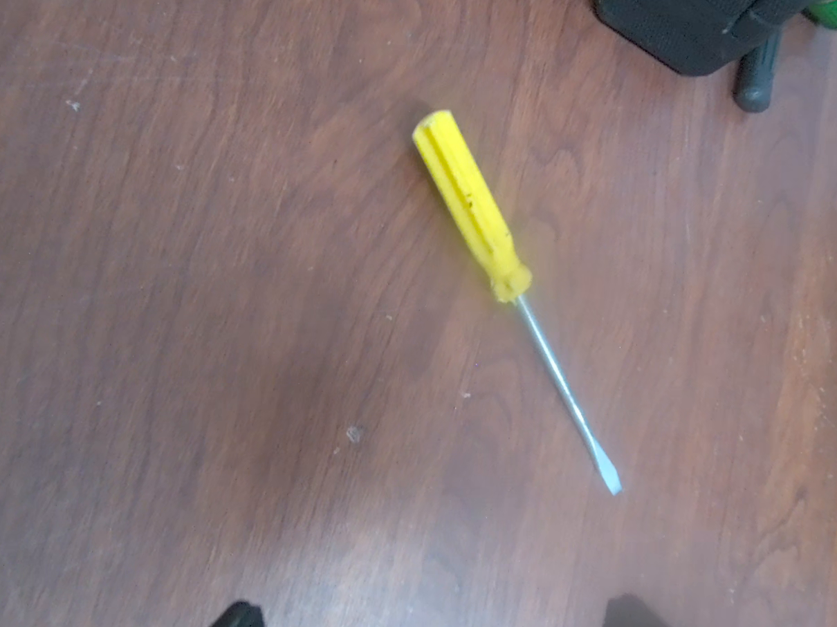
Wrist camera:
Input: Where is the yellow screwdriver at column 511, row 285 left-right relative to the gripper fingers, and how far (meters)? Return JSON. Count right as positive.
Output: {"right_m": 0.028}
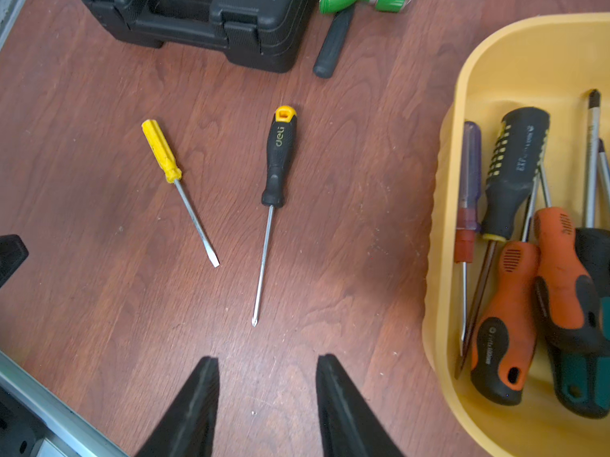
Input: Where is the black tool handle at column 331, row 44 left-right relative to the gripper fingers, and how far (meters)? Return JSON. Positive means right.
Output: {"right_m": 0.056}
